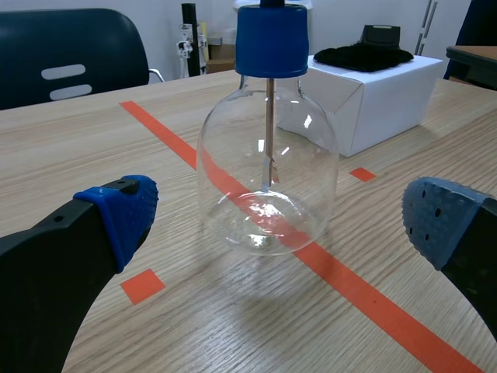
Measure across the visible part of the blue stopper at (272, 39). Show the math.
Physical span ≈ 3.6 cm
Endpoints: (237, 39), (307, 39)
Apparent span = 307 - 237 = 70 px
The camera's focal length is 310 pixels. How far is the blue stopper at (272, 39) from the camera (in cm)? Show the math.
Distance from the camera = focal length × physical span / apparent span = 310 × 3.6 / 70 = 15.9 cm
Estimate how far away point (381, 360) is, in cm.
14.6
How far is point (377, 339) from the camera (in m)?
0.155
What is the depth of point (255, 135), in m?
0.159
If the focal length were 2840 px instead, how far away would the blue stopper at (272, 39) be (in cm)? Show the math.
Distance from the camera = focal length × physical span / apparent span = 2840 × 3.6 / 70 = 146.1 cm
